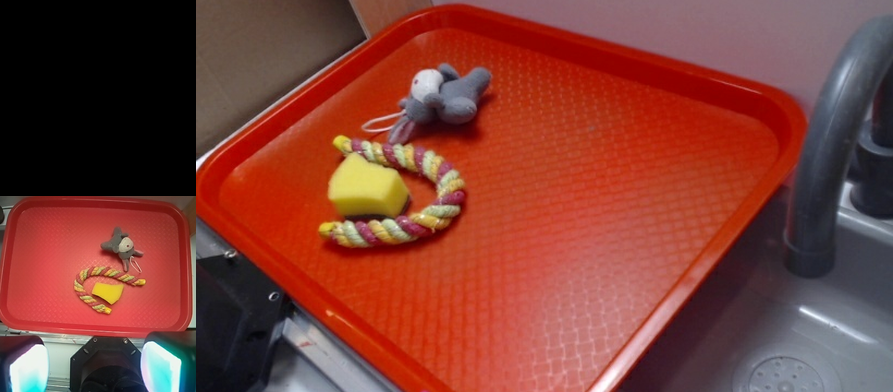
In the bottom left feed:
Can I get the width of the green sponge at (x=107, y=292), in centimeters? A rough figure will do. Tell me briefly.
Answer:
Measured across, the green sponge at (x=107, y=292) comes to 4 cm.
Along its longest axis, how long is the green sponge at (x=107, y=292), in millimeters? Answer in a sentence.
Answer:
The overall length of the green sponge at (x=107, y=292) works out to 60 mm.
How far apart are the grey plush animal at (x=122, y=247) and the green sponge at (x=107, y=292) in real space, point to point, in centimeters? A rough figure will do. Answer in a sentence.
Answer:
The actual distance between the grey plush animal at (x=122, y=247) and the green sponge at (x=107, y=292) is close to 10 cm.
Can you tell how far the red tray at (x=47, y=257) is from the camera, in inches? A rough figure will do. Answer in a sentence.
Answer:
Seen from the camera, the red tray at (x=47, y=257) lies at a depth of 12 in.
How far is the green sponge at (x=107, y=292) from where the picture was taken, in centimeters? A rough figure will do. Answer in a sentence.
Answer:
The camera is separated from the green sponge at (x=107, y=292) by 28 cm.
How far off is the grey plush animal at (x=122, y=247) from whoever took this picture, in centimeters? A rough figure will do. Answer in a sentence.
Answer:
The camera sees the grey plush animal at (x=122, y=247) at a depth of 27 cm.
